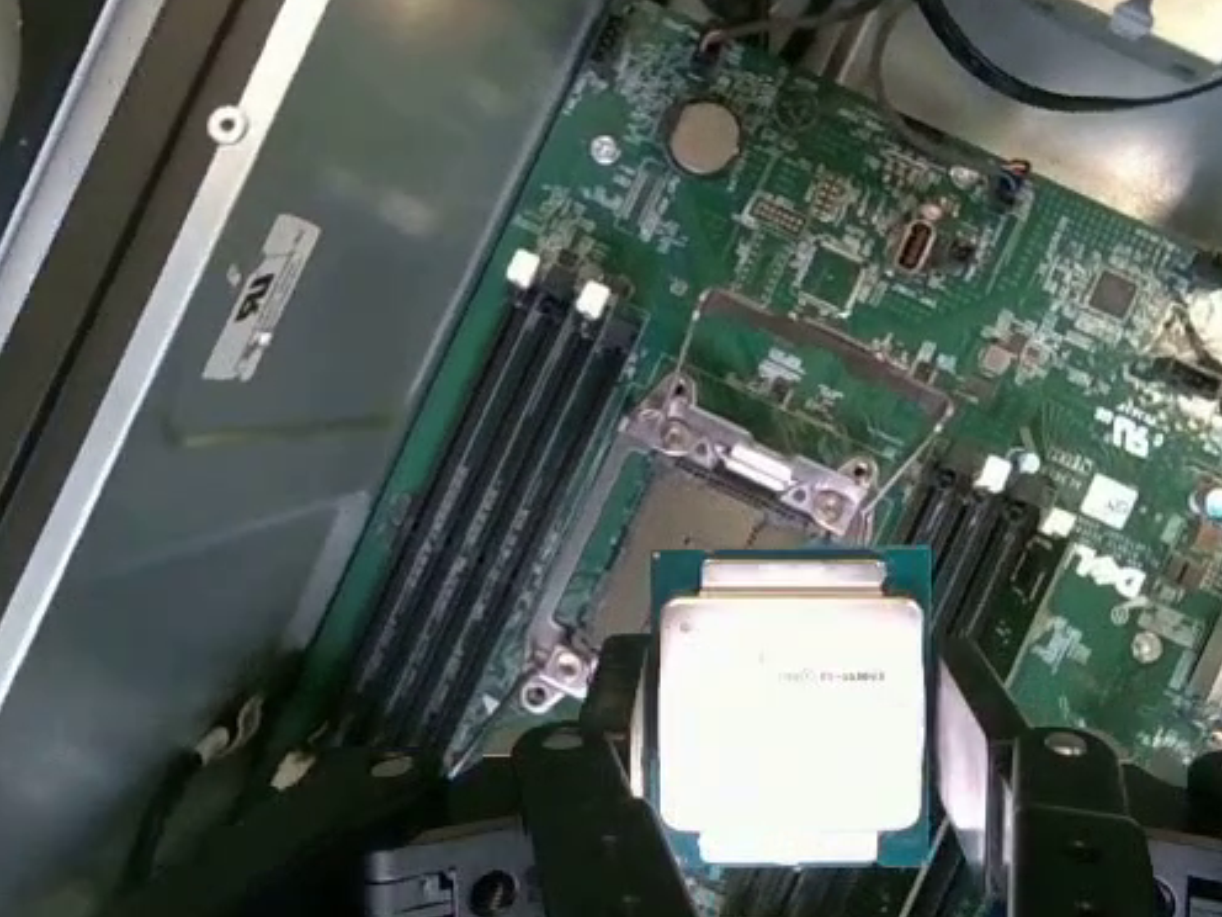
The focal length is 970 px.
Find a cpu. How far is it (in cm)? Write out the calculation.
Pixel: (797, 708)
Edges: (780, 550), (780, 866)
Span in pixels = 866 - 550 = 316 px
Actual span ≈ 4.6 cm
Depth = focal length · actual span / span in pixels = 970 · 4.6 / 316 = 14.1 cm
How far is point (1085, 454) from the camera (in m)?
0.271
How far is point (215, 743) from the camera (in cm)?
24.3
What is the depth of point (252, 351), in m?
0.168
